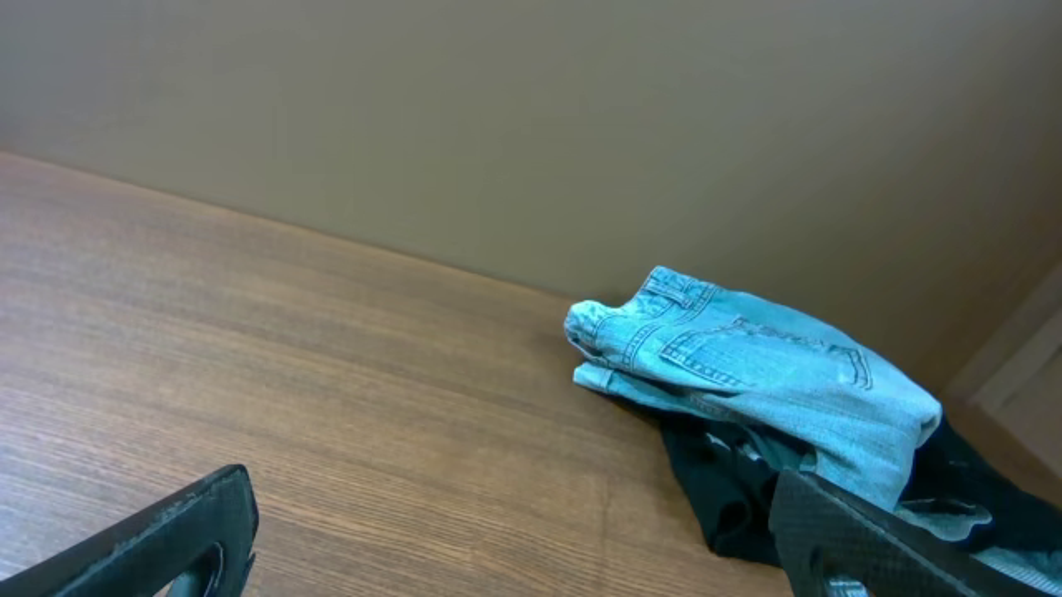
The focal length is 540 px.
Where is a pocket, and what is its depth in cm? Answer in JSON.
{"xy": [747, 355], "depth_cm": 40.2}
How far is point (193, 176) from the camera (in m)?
0.614
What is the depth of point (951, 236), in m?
0.555
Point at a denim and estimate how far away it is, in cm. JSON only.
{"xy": [702, 350], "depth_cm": 41.0}
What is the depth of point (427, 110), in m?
0.553
